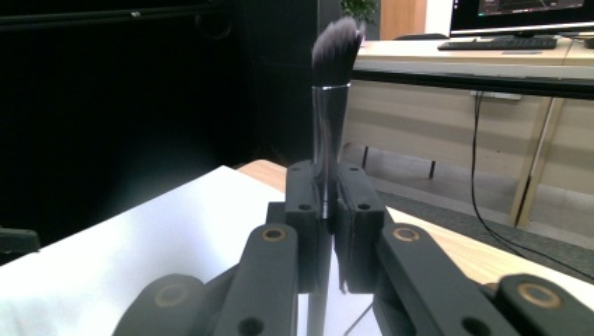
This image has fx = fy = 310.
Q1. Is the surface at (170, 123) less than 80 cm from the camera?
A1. no

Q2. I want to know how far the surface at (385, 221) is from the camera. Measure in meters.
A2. approximately 0.075 m

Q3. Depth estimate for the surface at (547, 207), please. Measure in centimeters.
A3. approximately 147.5 cm

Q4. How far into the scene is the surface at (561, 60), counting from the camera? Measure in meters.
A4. approximately 1.003 m

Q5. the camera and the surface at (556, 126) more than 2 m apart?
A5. no

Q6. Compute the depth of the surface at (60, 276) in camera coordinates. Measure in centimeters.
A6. approximately 42.2 cm

